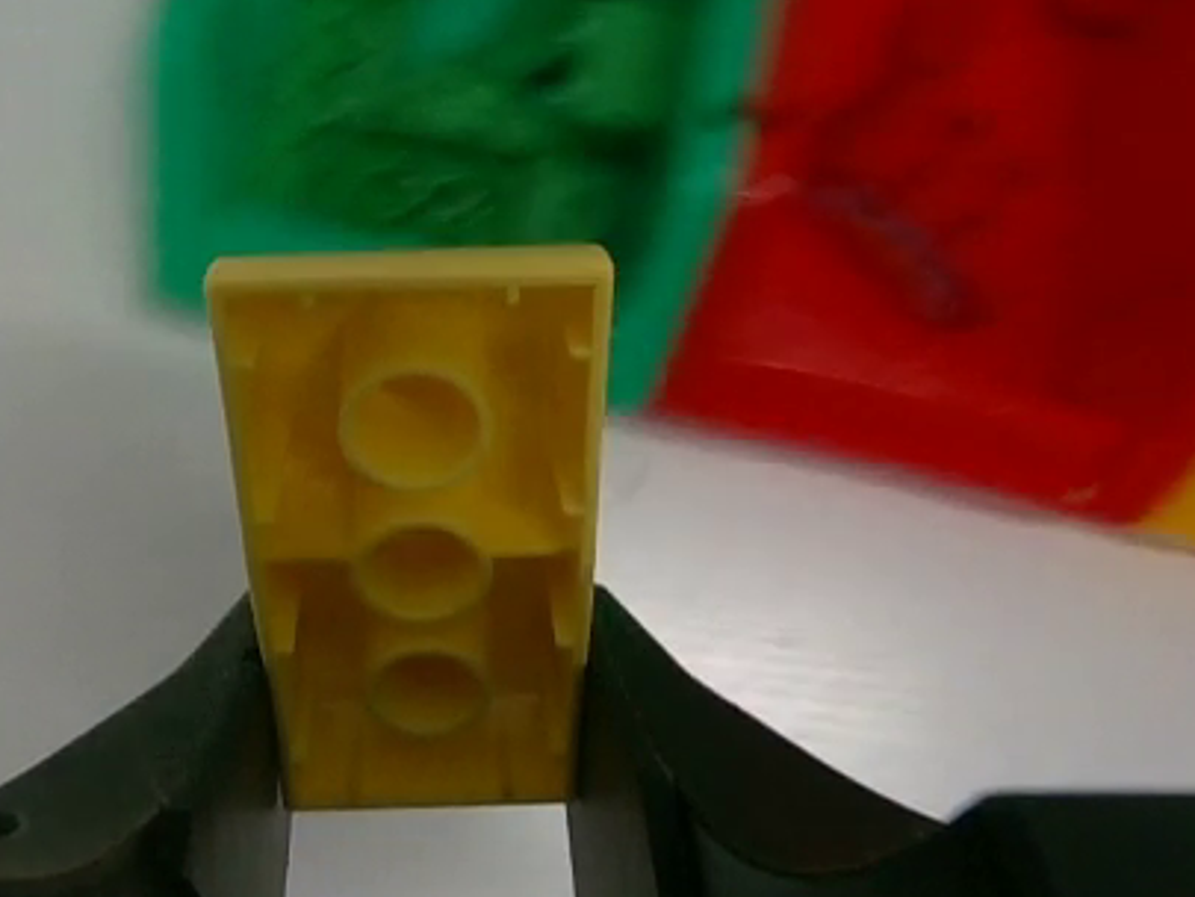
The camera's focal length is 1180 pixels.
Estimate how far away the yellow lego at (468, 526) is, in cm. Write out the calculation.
Actual span ≈ 3.2 cm
Edges: (243, 535), (594, 522)
Span in the image = sqrt((594 - 243)^2 + (535 - 522)^2) = 351 px
Distance from the camera = focal length * actual span / span in the image = 1180 * 3.2 / 351 = 10.8 cm
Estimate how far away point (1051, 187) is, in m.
0.31
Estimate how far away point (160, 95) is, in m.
0.25
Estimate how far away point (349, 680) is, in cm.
11.5
